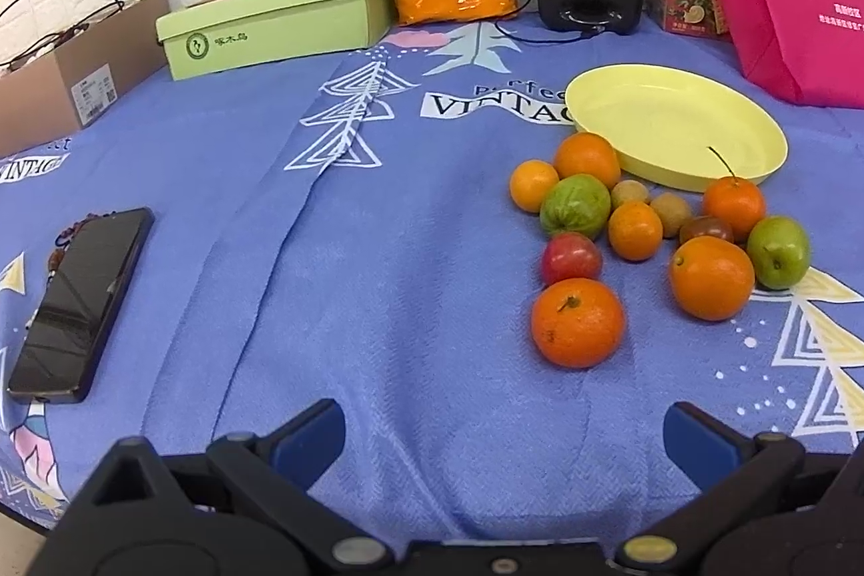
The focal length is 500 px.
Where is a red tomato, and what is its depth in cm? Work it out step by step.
Location: (572, 259)
Edge pixels: (541, 261), (600, 253)
Span in pixels = sqrt((600 - 541)^2 + (261 - 253)^2) = 60 px
Physical span ≈ 3.1 cm
Distance = focal length * physical span / span in pixels = 500 * 3.1 / 60 = 25.8 cm
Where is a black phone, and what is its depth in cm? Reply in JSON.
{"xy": [80, 306], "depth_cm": 24.9}
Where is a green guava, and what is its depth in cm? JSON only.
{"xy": [575, 205], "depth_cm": 27.8}
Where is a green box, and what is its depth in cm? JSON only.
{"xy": [270, 22], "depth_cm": 49.4}
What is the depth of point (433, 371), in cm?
23.8
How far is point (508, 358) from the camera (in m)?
0.241
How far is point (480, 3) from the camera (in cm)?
55.7
